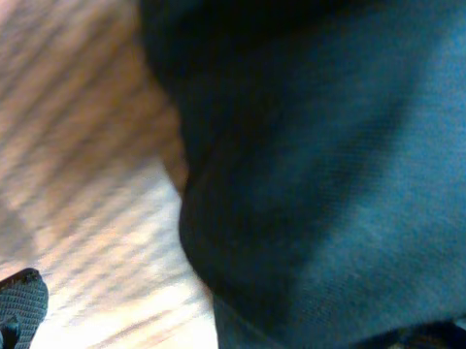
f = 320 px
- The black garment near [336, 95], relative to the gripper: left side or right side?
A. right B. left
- A
